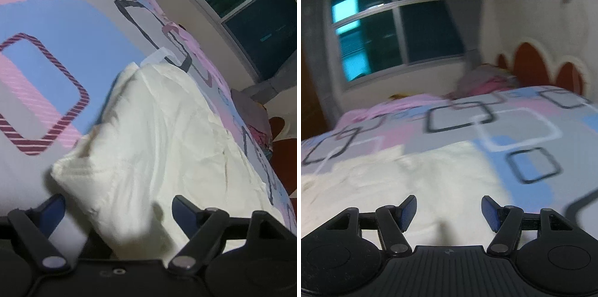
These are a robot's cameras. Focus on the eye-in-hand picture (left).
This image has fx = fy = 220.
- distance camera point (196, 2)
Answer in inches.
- Point (196, 2) sits about 65.0 inches away.
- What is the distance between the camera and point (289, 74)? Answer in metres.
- Roughly 1.812 metres.
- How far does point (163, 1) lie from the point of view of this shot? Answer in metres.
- Roughly 1.659 metres from the viewpoint.
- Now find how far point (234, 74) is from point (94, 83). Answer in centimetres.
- It comes to 210.7 centimetres.
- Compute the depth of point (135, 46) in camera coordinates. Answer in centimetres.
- I'd say 36.4 centimetres.
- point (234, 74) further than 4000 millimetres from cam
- no
